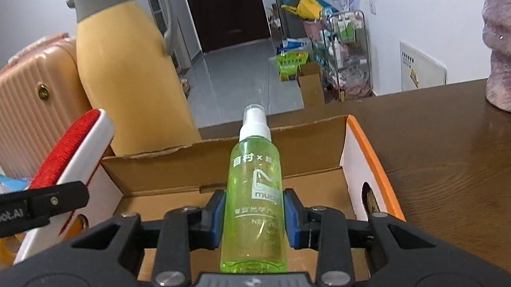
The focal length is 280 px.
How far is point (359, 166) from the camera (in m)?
0.254
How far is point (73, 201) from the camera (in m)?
0.138
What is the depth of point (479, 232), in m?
0.187
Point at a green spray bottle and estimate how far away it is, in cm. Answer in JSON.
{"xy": [254, 214], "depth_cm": 12.0}
